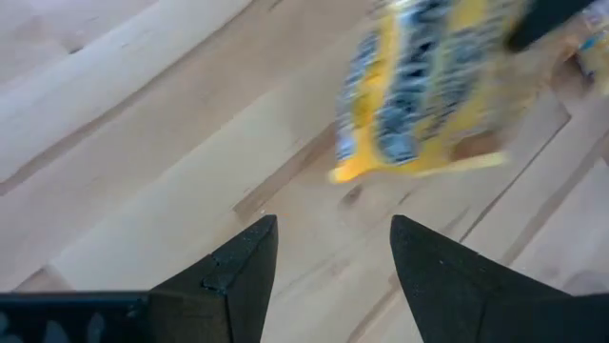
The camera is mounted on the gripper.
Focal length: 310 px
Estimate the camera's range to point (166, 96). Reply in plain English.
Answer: The depth of point (166, 96) is 0.193 metres.
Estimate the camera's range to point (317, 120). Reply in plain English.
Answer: The depth of point (317, 120) is 0.214 metres.
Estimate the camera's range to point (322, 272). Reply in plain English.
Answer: The depth of point (322, 272) is 0.206 metres.
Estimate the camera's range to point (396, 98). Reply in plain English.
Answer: The depth of point (396, 98) is 0.126 metres.
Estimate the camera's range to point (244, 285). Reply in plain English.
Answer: The depth of point (244, 285) is 0.068 metres.
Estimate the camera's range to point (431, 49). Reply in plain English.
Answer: The depth of point (431, 49) is 0.112 metres.
